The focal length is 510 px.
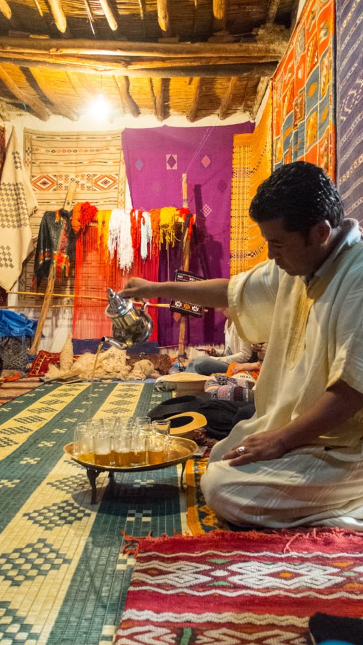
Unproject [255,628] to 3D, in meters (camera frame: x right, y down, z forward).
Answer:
(0.17, 0.69, 1.14)

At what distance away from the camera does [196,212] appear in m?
6.93

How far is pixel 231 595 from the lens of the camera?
1.27 meters

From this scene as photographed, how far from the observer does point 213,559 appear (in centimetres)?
147

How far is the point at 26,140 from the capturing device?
23.2 ft

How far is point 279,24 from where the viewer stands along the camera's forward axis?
479cm

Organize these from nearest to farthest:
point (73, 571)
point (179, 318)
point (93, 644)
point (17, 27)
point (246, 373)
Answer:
point (93, 644), point (73, 571), point (246, 373), point (17, 27), point (179, 318)

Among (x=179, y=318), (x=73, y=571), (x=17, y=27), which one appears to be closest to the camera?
(x=73, y=571)

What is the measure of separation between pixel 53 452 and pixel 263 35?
4.26m

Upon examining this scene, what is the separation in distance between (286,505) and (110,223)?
5.21 meters

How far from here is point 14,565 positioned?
59.5 inches

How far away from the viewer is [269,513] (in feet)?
5.59

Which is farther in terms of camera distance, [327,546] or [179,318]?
[179,318]

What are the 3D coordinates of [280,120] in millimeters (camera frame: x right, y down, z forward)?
(847, -1739, 4370)

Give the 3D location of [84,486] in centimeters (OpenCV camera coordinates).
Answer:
(-42, 70, 219)

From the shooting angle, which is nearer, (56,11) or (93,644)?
(93,644)

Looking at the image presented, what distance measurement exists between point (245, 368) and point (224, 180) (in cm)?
356

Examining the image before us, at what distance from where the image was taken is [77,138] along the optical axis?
7049 mm

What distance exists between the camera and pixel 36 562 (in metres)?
1.53

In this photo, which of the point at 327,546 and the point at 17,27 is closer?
the point at 327,546

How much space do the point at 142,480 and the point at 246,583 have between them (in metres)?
1.00

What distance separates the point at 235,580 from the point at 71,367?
4.59 meters

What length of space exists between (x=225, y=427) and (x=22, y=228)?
4.75 m
